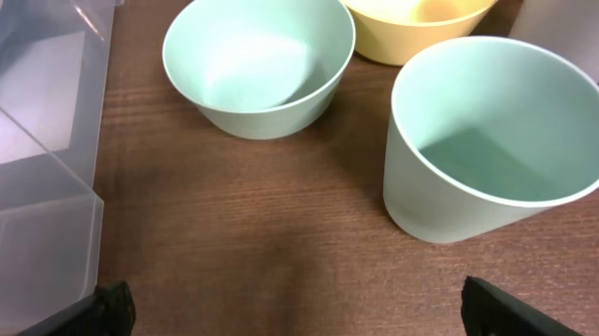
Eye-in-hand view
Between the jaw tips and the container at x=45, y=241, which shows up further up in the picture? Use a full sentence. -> In the picture, the container at x=45, y=241 appears further up.
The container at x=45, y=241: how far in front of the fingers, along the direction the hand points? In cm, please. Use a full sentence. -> To be level with the container at x=45, y=241, the gripper must still advance 6.7 cm.
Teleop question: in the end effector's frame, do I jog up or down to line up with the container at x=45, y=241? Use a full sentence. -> In the gripper frame, pointing straight at the container at x=45, y=241 requires the gripper to move down.
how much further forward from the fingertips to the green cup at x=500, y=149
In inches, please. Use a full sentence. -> The fingertips would draw level with the green cup at x=500, y=149 after a forward move of 3.4 in.
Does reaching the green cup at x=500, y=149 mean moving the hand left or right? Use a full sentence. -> Aligning the TCP with the green cup at x=500, y=149 requires a shift to the right.
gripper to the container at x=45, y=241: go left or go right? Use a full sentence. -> In this image, the container at x=45, y=241 sits on the gripper's left.
